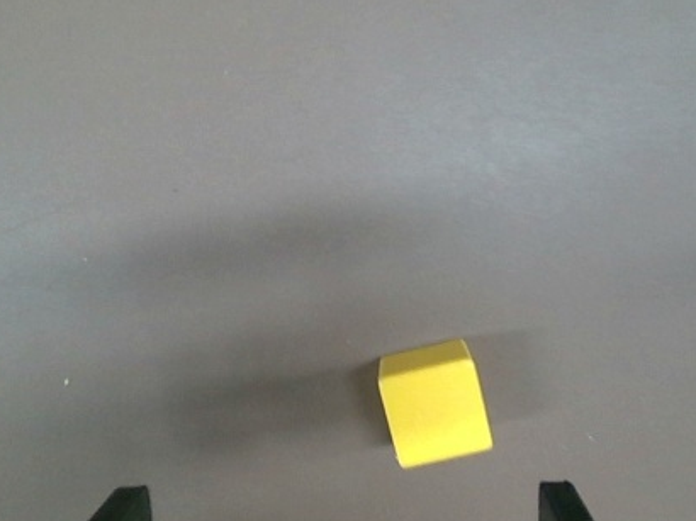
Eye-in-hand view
Tell me the distance from the viewpoint to the block at (435, 401). A rough figure will do.
Answer:
34 cm
Checking: how far is the spot at (391, 99) from my camera right now? A rough figure will do.
Answer:
37 cm
Distance of the spot at (511, 476) from the lens? A rough figure will do.
Answer:
39 cm
